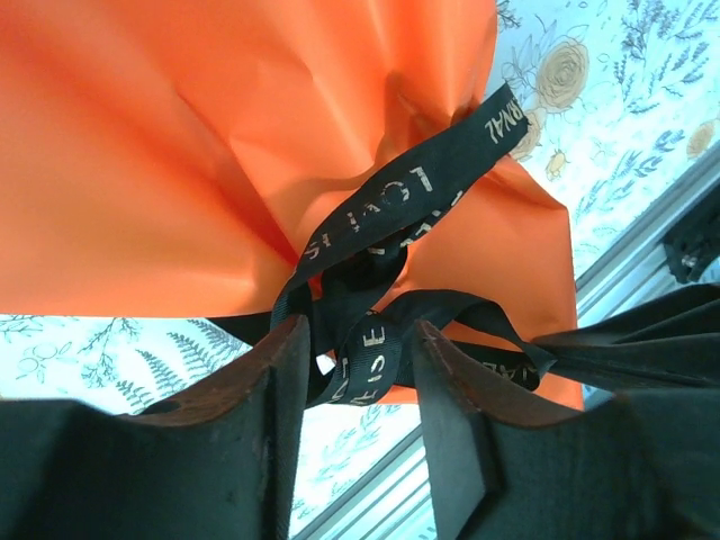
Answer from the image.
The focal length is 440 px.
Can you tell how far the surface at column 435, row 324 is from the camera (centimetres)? approx. 19.3 cm
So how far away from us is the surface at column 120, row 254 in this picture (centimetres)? approx. 14.3 cm
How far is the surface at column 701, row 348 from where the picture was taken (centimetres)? approx. 14.4 cm
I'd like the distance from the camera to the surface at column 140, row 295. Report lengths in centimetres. approx. 15.0 cm
